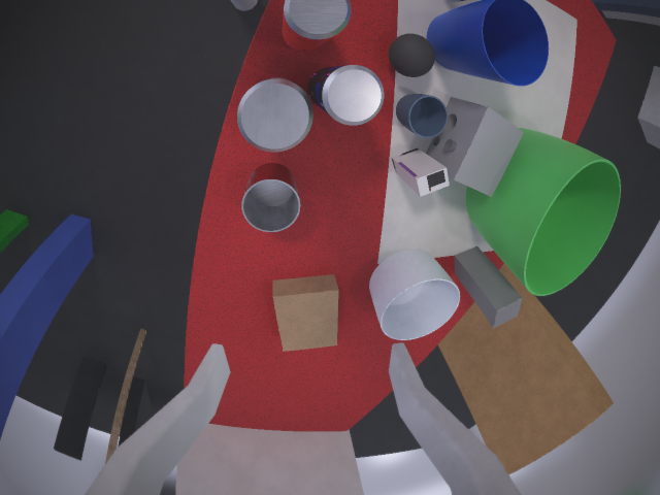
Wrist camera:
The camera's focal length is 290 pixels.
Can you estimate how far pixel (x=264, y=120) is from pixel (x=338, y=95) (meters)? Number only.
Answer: 0.065
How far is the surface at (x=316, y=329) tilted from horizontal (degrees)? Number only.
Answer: 0
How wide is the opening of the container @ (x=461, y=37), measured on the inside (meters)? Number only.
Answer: 0.098
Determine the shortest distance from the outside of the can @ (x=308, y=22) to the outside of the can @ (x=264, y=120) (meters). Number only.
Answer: 0.039
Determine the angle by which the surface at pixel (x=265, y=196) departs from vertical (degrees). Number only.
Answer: 90
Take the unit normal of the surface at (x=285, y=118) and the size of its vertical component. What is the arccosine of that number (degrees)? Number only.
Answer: 0
